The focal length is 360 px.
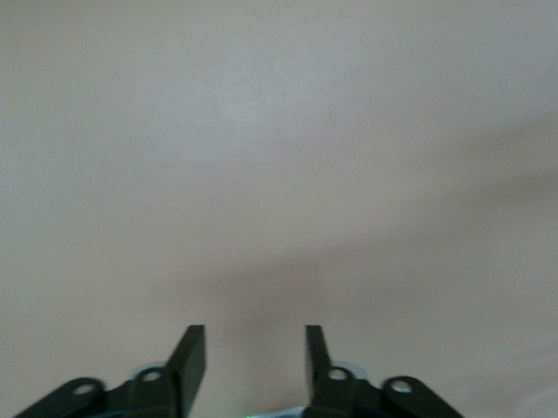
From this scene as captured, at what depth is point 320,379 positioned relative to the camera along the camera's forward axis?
0.373 feet

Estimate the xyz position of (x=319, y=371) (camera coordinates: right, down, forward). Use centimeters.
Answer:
(1.4, 5.6, 12.1)

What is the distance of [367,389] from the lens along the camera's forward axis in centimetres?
11.7

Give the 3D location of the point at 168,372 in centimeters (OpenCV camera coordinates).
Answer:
(-3.7, 5.5, 11.9)

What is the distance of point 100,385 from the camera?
0.110 meters

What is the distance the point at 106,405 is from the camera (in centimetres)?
10.7

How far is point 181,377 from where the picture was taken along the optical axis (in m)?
0.124

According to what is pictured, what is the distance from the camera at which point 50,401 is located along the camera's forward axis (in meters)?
0.101

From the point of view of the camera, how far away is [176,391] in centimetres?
12.0

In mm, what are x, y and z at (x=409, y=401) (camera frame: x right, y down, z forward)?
(37, 55, 101)

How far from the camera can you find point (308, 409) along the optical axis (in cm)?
9.2

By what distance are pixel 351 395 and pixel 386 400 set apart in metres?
0.011

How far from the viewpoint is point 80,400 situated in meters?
0.102
